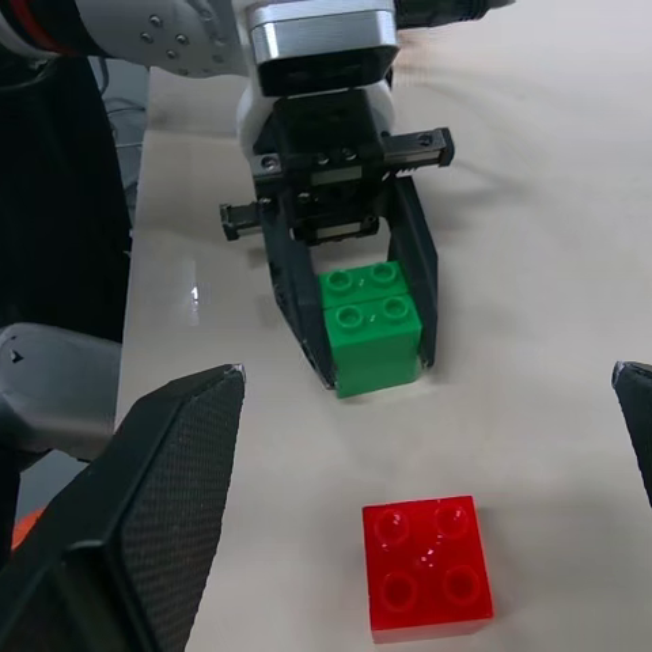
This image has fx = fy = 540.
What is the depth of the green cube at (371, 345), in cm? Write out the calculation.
Actual size ~ 2.9 cm
Edges: (332, 353), (419, 337)
Size in the image = sqrt((419 - 332)**2 + (353 - 337)**2) = 88 px
Depth = focal length * actual size / size in the image = 540 * 2.9 / 88 = 17.8 cm
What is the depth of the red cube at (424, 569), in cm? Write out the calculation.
Actual size ~ 3.0 cm
Edges: (367, 575), (484, 563)
Size in the image = sqrt((484 - 367)**2 + (575 - 563)**2) = 118 px
Depth = focal length * actual size / size in the image = 540 * 3.0 / 118 = 13.7 cm
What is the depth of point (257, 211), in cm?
20.4
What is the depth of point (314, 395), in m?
0.201
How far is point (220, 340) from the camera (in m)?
0.216
